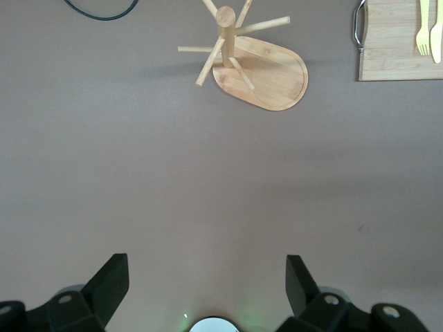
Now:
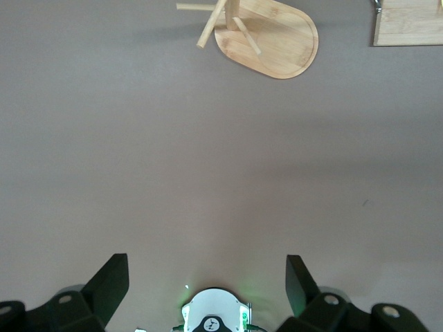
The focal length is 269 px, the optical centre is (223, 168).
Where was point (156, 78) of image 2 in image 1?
[158, 111]
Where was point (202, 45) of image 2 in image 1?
[200, 83]
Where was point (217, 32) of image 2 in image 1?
[214, 69]
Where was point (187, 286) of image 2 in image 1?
[185, 315]
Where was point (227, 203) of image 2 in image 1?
[225, 229]
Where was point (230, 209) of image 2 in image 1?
[228, 235]
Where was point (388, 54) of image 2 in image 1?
[373, 88]
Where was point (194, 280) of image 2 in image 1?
[193, 309]
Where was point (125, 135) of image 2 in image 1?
[128, 164]
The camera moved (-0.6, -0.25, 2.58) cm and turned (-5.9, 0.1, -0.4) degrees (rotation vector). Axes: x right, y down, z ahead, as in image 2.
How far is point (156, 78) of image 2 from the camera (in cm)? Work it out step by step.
Same point in image 1: (158, 111)
Lens distortion: small
Corrected for the turn = (158, 111) rotated by (5.9, -0.1, 0.4) degrees = (156, 81)
Shift in y = 81 - 78 = 3 px, too small to triangulate
Estimated depth ~ 59.1 cm
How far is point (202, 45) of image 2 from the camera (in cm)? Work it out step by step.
Same point in image 1: (200, 83)
Lens distortion: small
Corrected for the turn = (200, 83) rotated by (5.9, -0.1, 0.4) degrees = (199, 51)
Shift in y = 51 - 45 = 6 px, too small to triangulate
Estimated depth ~ 33.0 cm
